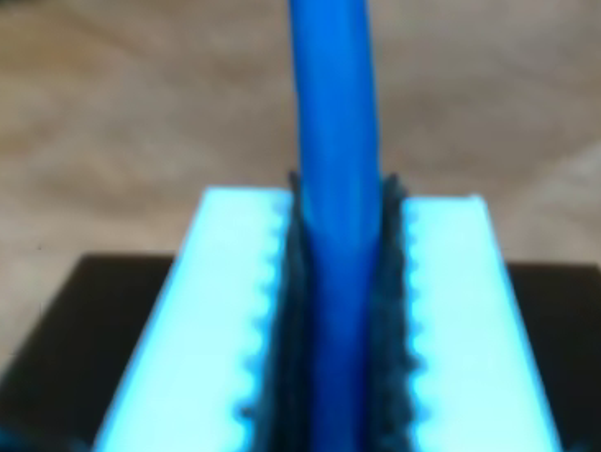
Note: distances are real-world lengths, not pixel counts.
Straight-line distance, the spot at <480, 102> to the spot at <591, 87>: 4.7 centimetres.
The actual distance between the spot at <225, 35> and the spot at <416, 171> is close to 10.4 centimetres.
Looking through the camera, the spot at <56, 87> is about 39.3 centimetres away.
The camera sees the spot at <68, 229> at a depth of 43.9 centimetres.
